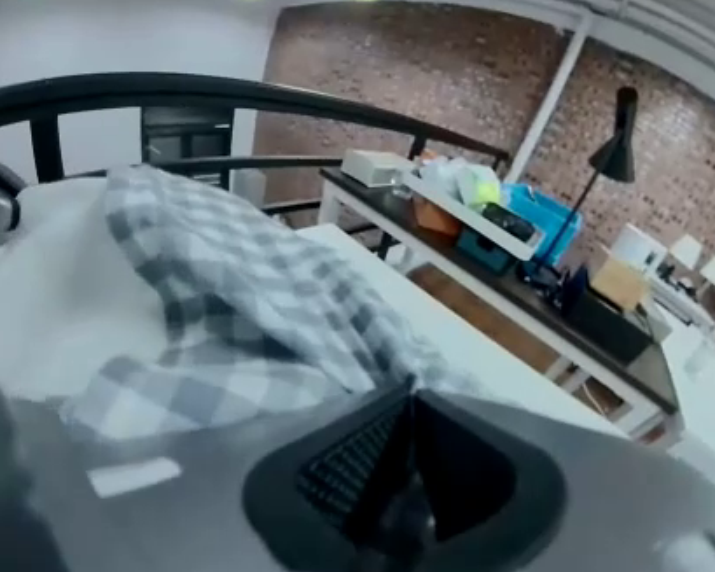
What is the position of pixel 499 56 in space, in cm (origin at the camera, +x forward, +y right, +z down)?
(185.8, 134.0, -235.0)

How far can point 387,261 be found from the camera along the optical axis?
1718mm

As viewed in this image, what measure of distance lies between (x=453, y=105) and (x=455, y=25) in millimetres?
1005

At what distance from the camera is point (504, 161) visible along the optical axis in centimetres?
221.6

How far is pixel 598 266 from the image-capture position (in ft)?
1.430

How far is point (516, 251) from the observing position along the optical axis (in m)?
0.493

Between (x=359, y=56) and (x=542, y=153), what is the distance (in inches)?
117.18

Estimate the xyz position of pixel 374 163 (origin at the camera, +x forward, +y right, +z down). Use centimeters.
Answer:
(77.8, 4.6, -38.3)

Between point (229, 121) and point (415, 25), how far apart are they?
4483 millimetres

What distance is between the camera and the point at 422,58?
2454 millimetres

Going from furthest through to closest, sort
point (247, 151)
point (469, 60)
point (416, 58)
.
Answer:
point (247, 151) > point (416, 58) > point (469, 60)

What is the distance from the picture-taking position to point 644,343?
1.163 ft

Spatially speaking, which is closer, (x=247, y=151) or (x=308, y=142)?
(x=308, y=142)

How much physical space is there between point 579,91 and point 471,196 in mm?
2439

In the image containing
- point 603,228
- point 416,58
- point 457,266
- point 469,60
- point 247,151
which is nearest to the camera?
point 457,266

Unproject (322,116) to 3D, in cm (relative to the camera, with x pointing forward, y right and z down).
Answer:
(79.8, -13.7, -56.4)

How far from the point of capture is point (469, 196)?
0.572 m

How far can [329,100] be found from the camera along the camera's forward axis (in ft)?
2.483

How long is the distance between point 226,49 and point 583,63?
19.901 feet

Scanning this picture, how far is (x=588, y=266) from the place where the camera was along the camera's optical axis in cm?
52.7

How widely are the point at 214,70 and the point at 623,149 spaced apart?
655.9cm

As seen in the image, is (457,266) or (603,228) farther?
(603,228)
